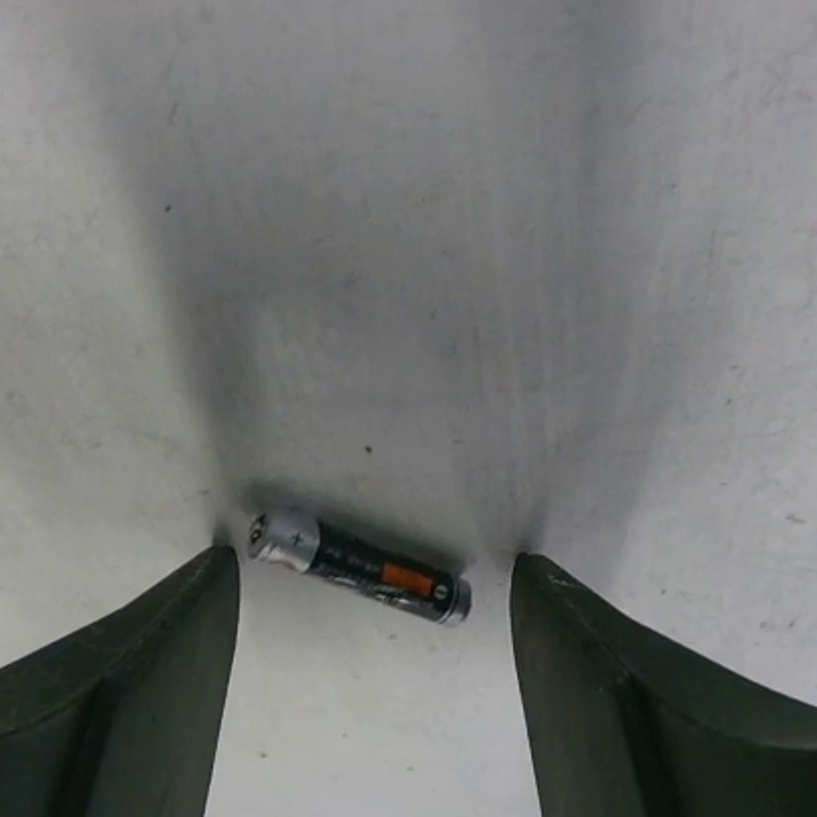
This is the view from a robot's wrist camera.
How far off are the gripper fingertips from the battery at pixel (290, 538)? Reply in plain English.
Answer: The battery is 20 mm away.
